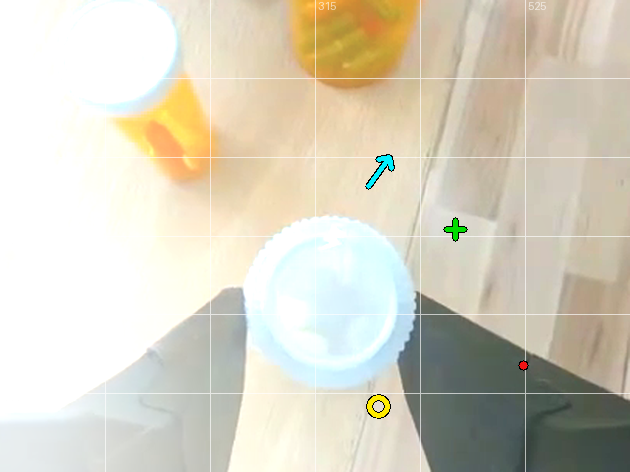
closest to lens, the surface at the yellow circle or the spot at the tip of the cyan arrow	spot at the tip of the cyan arrow
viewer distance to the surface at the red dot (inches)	2.9
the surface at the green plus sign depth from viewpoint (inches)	12.3
